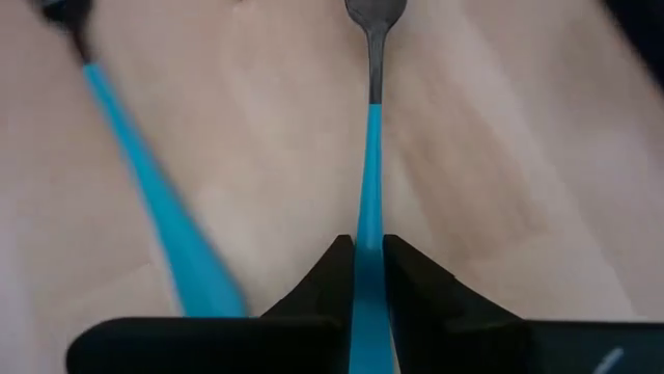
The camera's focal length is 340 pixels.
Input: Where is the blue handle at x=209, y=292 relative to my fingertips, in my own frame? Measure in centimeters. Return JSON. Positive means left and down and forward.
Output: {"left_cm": 5.1, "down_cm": 1.2, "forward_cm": -0.7}
